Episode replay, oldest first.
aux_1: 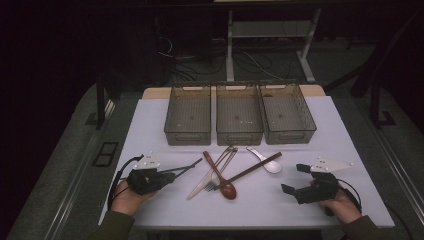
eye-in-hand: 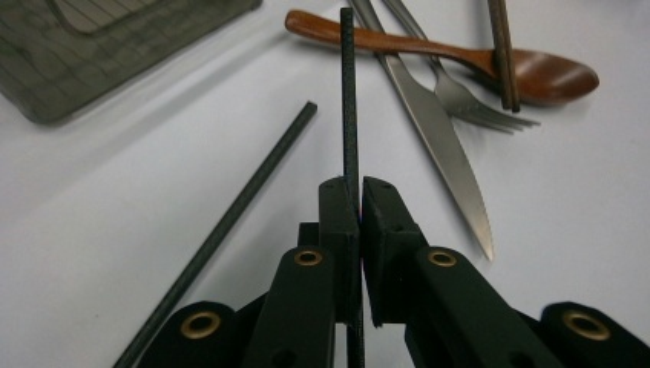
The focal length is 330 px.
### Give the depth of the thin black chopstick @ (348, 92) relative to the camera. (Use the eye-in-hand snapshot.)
Its depth is about 126 millimeters.

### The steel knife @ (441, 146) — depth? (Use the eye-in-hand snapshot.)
171 millimeters.

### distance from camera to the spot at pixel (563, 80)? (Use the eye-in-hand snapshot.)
189 millimeters, roughly.

